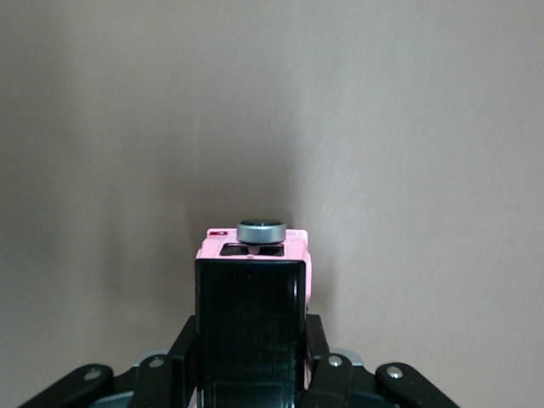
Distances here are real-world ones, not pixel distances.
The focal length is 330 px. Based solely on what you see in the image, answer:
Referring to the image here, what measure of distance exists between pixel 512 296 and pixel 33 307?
267mm

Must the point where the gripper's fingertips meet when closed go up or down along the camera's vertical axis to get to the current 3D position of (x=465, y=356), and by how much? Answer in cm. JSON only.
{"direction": "down", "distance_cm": 2.2}

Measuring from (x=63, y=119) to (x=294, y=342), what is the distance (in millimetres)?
163

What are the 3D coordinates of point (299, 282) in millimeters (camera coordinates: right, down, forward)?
(9, 28, 123)

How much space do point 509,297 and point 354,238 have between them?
93mm

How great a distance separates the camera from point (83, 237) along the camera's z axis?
7.05 inches

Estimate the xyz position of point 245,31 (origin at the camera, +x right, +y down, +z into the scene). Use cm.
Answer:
(-1.5, -9.1, 17.0)

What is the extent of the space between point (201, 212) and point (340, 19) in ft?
0.407

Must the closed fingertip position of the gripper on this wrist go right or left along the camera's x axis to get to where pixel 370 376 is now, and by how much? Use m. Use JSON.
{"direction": "right", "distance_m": 0.043}

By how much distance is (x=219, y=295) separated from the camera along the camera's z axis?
12.3cm

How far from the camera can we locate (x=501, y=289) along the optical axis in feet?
0.594

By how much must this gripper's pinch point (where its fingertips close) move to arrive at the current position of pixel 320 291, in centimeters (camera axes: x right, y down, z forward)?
(3.6, -1.6, 1.7)

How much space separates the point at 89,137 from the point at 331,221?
0.137 metres

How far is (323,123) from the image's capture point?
0.569 feet

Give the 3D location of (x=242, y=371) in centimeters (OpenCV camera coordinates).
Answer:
(-1.2, 6.2, 12.4)

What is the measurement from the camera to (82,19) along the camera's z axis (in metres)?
0.169

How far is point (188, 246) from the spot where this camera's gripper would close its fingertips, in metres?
0.057

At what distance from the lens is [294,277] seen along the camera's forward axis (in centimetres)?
12.3

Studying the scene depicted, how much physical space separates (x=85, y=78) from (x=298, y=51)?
113 millimetres

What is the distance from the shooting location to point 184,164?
0.576ft

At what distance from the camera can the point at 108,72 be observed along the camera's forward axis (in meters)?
0.171

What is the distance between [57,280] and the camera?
0.594 feet
